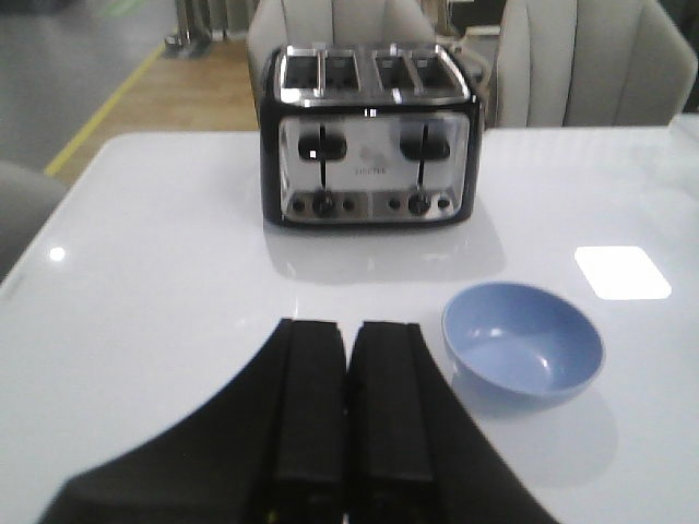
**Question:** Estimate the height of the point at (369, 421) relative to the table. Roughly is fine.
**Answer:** 0.32 m

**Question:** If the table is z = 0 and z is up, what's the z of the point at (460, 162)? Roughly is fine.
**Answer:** 0.10 m

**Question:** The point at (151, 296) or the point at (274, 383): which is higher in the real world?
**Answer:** the point at (274, 383)

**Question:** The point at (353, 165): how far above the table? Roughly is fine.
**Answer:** 0.10 m

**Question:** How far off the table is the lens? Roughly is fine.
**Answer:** 0.39 m

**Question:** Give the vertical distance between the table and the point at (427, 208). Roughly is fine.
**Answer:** 0.04 m

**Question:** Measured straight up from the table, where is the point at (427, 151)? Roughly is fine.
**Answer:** 0.12 m

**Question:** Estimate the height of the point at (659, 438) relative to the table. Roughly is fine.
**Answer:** 0.00 m

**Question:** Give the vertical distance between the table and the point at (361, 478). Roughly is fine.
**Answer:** 0.32 m

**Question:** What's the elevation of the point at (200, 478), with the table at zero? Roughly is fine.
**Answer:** 0.33 m

